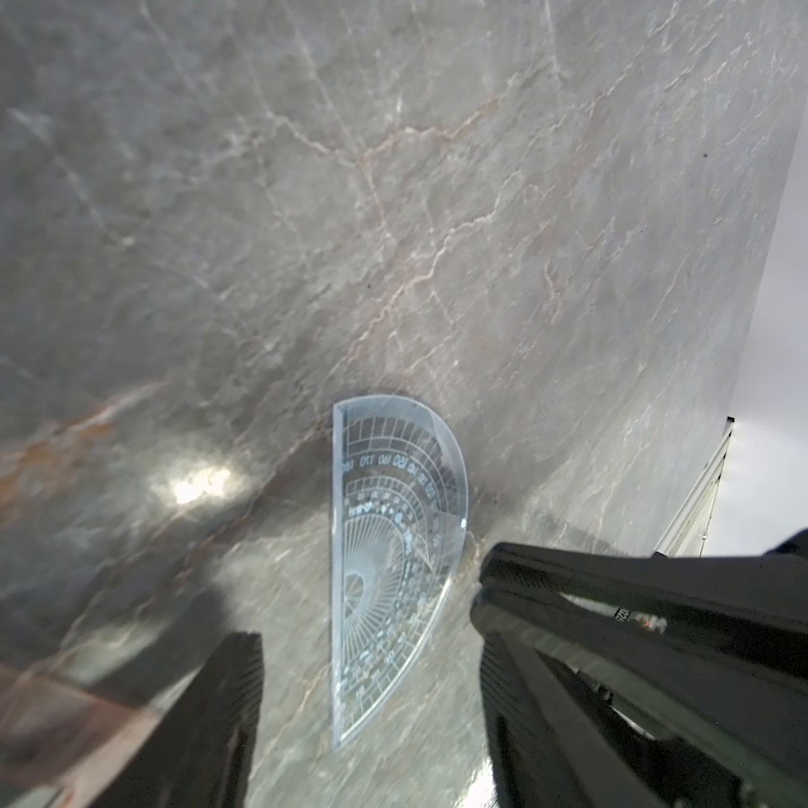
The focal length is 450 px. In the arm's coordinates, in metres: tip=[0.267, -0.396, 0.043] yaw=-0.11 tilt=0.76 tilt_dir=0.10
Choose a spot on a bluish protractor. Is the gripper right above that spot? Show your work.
Bluish protractor: at (394, 558)
Spot straight below the gripper: (299, 594)
Error right in the picture ≈ 0.033 m
Error up in the picture ≈ -0.006 m (measured in the arm's xy plane; from this camera angle, the point appears above the landing spot)
Picture right, in the arm's axes = (cos(yaw), sin(yaw)) = (cos(-0.11), sin(-0.11)) = (0.994, -0.110)
Picture up, in the arm's axes = (-sin(yaw), cos(yaw)) = (0.110, 0.994)
Move = error right · picture right + error up · picture up = 0.033 · (0.994, -0.110) + (-0.006) · (0.110, 0.994) = (0.032, -0.010) m
New position = tip + move = (0.267, -0.396) + (0.032, -0.010) = (0.299, -0.406) m
Length of the move = √(0.032² + (-0.010)²) = 0.034 m
Lined up (within 0.02 m)? 0.034 ≥ 0.02, so no
